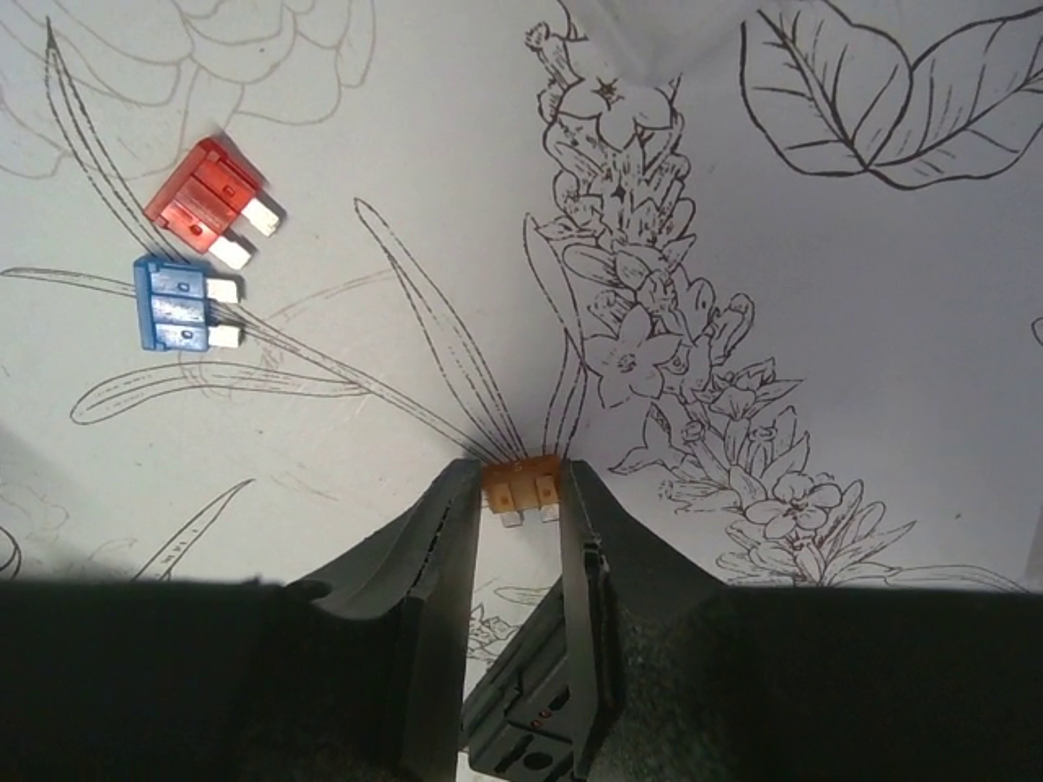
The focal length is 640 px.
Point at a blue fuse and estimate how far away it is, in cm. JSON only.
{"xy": [175, 294], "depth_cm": 12.6}
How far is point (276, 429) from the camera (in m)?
0.14
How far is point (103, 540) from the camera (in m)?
0.16
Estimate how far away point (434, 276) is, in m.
0.13
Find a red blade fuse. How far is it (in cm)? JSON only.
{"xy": [212, 188], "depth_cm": 11.7}
